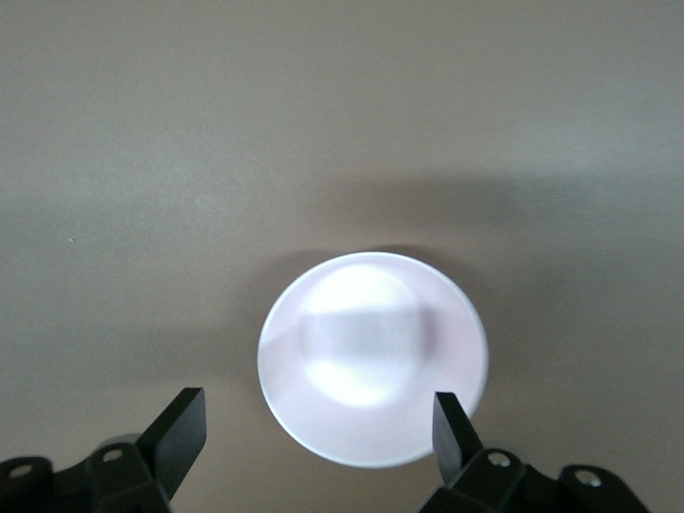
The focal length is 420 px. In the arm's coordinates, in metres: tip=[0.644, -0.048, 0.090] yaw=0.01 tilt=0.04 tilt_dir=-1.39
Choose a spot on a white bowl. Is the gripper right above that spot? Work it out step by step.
White bowl: pixel (371, 331)
Where the gripper would land: (327, 348)
Gap right in the image ~ 0.026 m
Gap up in the image ~ 0.009 m
Image right, in the arm's axes = (cos(yaw), sin(yaw)) = (cos(0.01), sin(0.01)) = (1.000, 0.010)
Image up, in the arm's axes = (-sin(yaw), cos(yaw)) = (-0.010, 1.000)
Move = gap right * image right + gap up * image up = 0.026 * (1.000, 0.010) + 0.009 * (-0.010, 1.000) = (0.026, 0.009) m
New position = tip + move = (0.644, -0.048) + (0.026, 0.009) = (0.670, -0.039) m
Distance to move = sqrt(0.026**2 + 0.009**2) = 0.028 m
Lined up (within 0.02 m)? 0.028 >= 0.02, so no
